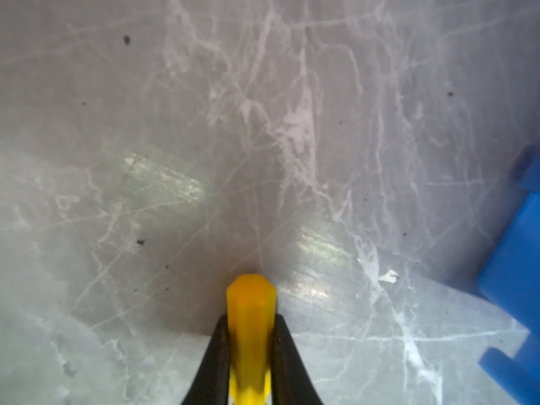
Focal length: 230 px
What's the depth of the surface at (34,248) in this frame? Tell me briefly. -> Around 7.8 cm.
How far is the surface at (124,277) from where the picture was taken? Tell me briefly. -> Estimated at 8.5 cm.
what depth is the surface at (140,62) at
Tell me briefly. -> 6.8 cm, roughly.
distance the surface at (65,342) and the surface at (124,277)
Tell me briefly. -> Looks like 3.9 cm.
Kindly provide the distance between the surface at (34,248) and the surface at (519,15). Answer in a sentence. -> I get 18.1 cm.
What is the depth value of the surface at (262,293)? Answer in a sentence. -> I'd say 7.7 cm.
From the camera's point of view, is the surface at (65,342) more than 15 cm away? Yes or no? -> no
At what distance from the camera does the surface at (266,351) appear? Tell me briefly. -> About 7.6 cm from the camera.
